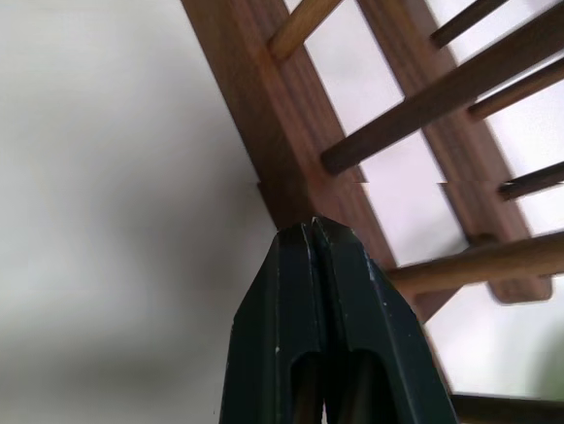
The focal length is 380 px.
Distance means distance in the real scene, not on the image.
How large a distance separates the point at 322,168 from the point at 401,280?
0.133ft

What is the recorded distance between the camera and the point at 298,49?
0.120m

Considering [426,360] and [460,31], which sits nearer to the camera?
[426,360]

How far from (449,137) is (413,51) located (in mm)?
46

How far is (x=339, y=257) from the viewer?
72 millimetres

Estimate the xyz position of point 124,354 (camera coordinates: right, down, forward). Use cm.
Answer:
(-3.7, 3.3, 8.8)

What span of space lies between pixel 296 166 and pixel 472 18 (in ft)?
0.450

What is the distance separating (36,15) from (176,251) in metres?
0.073

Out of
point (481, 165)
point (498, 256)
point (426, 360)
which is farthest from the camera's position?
point (481, 165)

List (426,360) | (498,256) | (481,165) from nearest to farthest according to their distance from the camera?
(426,360) → (498,256) → (481,165)

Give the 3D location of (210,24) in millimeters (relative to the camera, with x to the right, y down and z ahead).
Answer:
(-24, -61, 124)

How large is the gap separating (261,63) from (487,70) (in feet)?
0.206

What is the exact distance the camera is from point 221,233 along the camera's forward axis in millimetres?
110

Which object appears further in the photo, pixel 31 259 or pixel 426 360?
pixel 31 259

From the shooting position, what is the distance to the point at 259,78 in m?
0.113

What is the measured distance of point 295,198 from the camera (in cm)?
11.4

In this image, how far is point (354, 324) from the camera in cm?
6.1

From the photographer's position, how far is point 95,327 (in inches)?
3.49

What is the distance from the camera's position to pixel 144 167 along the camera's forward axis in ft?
0.340

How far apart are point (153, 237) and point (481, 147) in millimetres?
151

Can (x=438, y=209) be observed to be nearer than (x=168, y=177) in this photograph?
No

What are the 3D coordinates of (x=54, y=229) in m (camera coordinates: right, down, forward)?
(-0.055, 0.004, 0.091)

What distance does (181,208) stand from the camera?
10.6 cm
